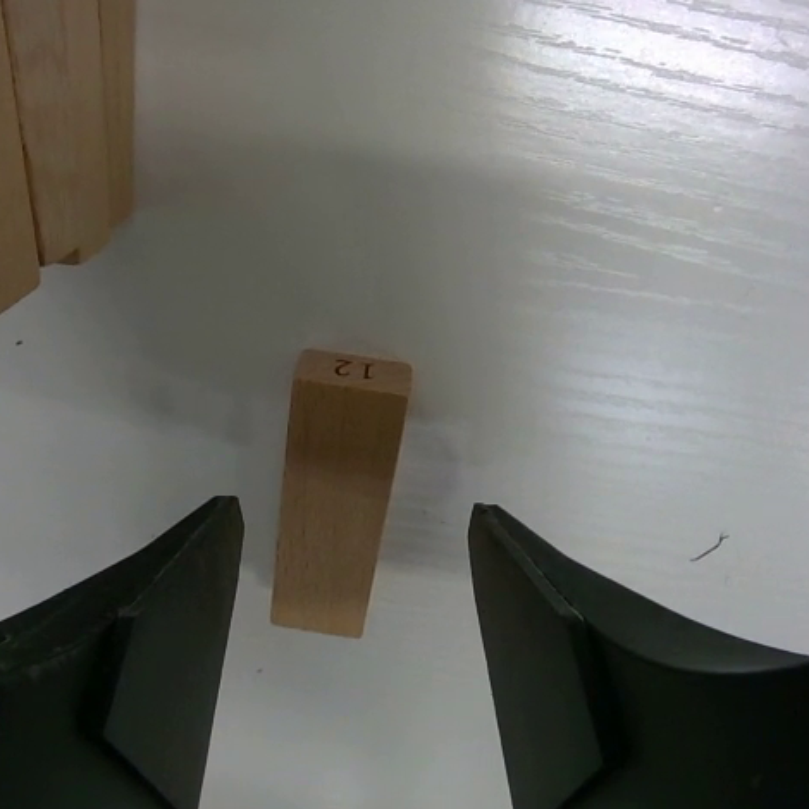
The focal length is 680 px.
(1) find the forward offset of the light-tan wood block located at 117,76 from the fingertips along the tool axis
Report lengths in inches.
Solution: The gripper's remaining advance to be level with the light-tan wood block located at 117,76 is 1.6 in.
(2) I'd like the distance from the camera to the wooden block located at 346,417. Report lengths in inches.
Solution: From the lens, the wooden block located at 346,417 is about 5.5 in away.
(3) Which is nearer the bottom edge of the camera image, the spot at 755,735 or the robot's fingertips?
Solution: The spot at 755,735 is closer to the bottom edge than the robot's fingertips.
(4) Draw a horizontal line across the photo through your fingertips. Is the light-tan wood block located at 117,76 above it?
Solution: Yes.
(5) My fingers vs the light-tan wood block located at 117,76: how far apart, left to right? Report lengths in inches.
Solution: The lateral shift required before the jaws line up with the light-tan wood block located at 117,76 is 1.6 in to the left.
